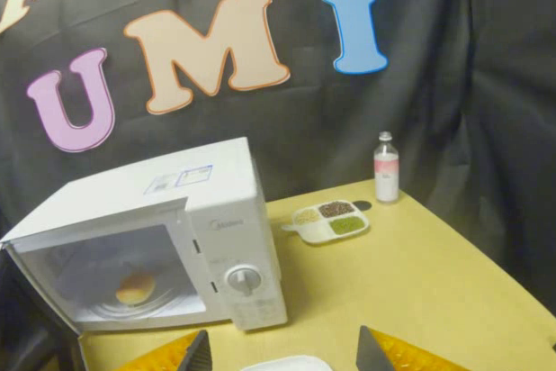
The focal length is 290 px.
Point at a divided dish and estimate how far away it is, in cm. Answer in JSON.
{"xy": [329, 221], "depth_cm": 63.7}
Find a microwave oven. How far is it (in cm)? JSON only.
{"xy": [152, 244], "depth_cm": 58.2}
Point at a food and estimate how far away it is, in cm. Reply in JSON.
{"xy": [135, 287], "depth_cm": 45.6}
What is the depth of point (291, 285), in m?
0.492
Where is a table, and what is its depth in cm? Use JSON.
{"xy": [439, 291], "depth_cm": 39.9}
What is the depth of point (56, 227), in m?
0.301
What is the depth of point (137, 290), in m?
0.450
